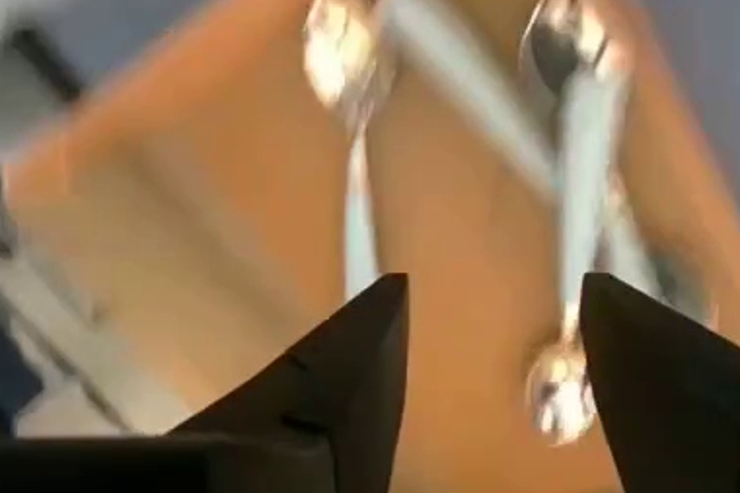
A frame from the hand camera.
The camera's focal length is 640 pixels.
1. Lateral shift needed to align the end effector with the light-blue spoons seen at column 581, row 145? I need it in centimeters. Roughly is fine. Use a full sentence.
The sideways correction needed to align the end effector with the light-blue spoons seen at column 581, row 145 is 3 cm right.
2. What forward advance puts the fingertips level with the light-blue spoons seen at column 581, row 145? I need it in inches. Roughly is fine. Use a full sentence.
The along-axis distance from the fingertips to the light-blue spoons seen at column 581, row 145 works out to 3 in.
